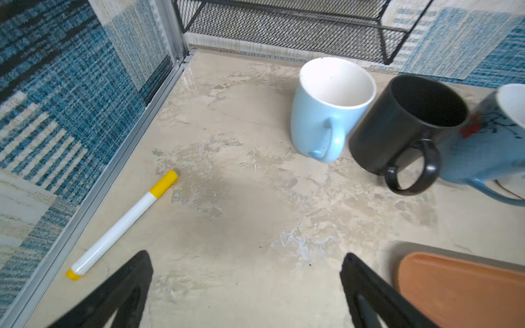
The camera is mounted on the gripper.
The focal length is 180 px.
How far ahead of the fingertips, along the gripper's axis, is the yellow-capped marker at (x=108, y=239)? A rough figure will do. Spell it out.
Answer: Eight centimetres
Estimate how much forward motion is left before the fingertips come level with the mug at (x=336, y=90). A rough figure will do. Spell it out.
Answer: Nineteen centimetres
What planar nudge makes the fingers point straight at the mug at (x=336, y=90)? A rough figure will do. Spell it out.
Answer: Right by eleven centimetres and up by five centimetres
